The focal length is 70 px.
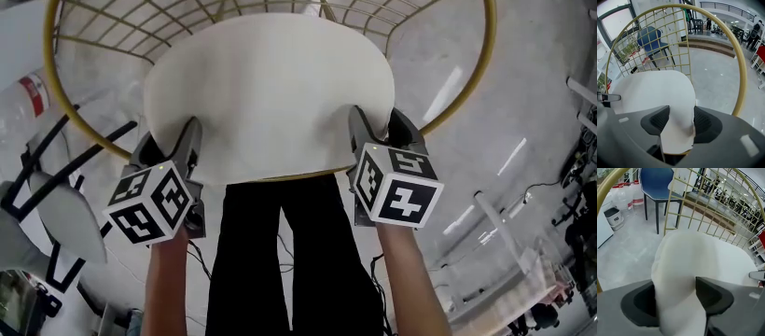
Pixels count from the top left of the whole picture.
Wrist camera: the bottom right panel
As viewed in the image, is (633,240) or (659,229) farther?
(659,229)

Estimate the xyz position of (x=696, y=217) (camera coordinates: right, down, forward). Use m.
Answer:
(0.344, -0.715, 1.270)

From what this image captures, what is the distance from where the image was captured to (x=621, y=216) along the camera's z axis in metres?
0.538

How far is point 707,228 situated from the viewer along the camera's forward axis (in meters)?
1.167

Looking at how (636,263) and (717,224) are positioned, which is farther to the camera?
(717,224)

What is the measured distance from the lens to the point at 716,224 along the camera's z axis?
1.440 metres

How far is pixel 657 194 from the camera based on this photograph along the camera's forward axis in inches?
18.45

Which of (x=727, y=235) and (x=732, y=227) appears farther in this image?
(x=732, y=227)

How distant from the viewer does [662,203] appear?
101.6 cm

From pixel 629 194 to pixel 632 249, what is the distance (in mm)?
713

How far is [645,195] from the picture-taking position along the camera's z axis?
21.08 inches

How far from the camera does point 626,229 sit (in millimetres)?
644

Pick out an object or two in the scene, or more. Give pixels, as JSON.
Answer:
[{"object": "cushion", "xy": [679, 285]}, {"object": "blue chair", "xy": [657, 178]}]

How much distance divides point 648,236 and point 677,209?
0.923 m

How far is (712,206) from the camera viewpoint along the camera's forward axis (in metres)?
1.561

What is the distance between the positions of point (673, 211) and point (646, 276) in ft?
3.957

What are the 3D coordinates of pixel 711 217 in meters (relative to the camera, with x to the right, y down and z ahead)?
(0.775, -0.833, 1.442)

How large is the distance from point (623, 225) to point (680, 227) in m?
0.826
